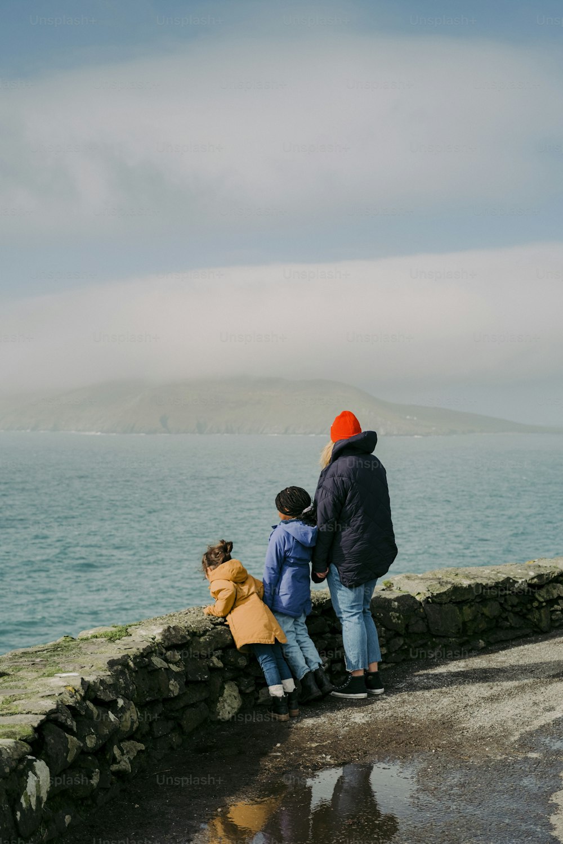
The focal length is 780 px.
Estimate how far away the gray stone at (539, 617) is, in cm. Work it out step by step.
Edges: (544, 606), (544, 632)
Actual span ≈ 30.0 cm
Span in pixels = 632 − 606 = 26 px
Distance from the camera = focal length × actual span ÷ span in pixels = 780 × 30.0 ÷ 26 = 900.0 cm
